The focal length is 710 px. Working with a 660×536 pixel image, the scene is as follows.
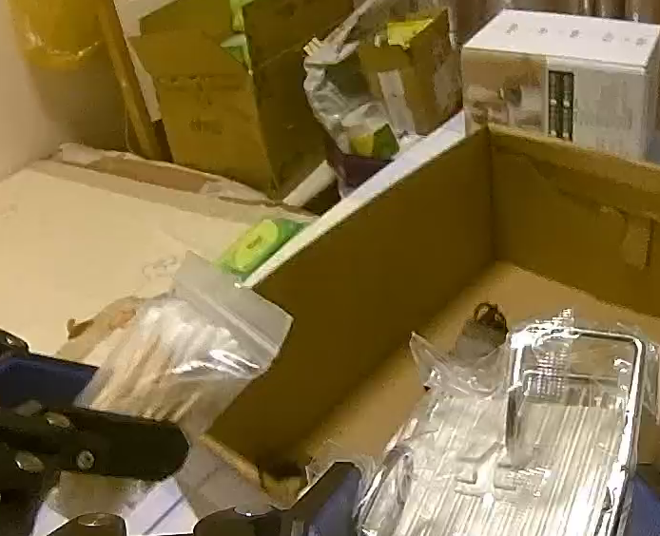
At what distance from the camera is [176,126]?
4.628 feet

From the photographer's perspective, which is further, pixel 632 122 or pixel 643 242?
pixel 632 122

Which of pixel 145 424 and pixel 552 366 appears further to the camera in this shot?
pixel 145 424

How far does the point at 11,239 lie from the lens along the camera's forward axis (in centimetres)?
139.1

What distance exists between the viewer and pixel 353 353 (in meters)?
0.482

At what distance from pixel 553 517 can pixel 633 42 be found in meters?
0.613

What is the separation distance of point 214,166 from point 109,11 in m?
0.421

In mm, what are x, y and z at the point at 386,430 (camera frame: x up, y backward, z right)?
(-107, -461, 36)

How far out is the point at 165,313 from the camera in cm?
22.1

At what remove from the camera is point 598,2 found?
1.443 metres

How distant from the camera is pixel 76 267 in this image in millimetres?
1251

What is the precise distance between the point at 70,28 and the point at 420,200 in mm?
1291

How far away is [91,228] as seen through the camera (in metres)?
1.360

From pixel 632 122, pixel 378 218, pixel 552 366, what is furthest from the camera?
pixel 632 122

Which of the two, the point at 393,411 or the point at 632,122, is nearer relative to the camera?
the point at 393,411

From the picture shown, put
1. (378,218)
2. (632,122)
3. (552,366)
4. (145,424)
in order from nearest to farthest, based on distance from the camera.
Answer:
(552,366) < (145,424) < (378,218) < (632,122)

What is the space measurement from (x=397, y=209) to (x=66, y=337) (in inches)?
30.79

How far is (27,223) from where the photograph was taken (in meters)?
1.433

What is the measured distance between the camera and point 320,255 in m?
0.432

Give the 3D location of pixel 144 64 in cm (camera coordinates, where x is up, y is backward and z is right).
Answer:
(39.8, -133.9, -38.1)

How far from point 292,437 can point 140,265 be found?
82.2cm

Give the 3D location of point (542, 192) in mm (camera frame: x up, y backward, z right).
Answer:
(58, -515, 158)

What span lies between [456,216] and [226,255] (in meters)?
0.534
